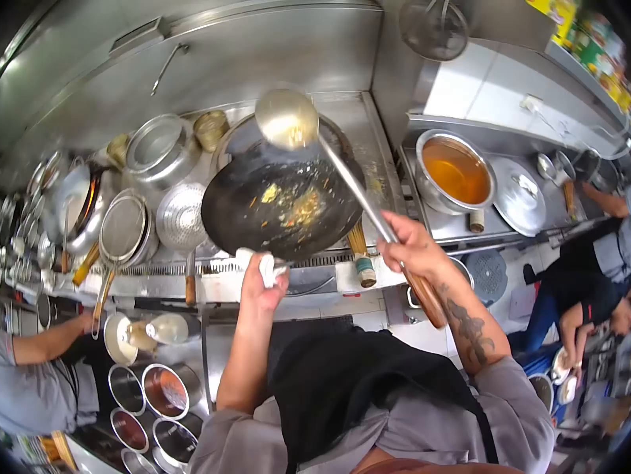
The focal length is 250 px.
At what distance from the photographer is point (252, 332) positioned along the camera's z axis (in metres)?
0.400

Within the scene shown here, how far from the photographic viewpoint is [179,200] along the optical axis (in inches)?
32.28

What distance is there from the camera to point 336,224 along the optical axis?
64.5 cm

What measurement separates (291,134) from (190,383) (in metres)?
0.767

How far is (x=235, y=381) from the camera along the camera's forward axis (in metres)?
0.359

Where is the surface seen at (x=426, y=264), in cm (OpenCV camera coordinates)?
(15.7, 3.9, 31.9)

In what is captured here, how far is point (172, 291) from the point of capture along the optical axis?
71.9cm

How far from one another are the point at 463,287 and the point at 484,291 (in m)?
0.967

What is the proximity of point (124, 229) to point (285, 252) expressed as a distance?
66.6 centimetres

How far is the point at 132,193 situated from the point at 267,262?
692 mm

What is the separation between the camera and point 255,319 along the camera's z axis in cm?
40.5

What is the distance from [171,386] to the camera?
557 millimetres

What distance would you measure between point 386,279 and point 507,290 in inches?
58.63

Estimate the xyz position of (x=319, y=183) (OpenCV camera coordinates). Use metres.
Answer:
(0.013, -0.161, 0.731)

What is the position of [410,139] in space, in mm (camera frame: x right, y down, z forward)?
(339, -344, 768)

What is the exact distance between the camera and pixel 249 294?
1.359ft

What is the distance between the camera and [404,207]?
31.73 inches

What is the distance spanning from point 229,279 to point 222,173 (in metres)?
0.333
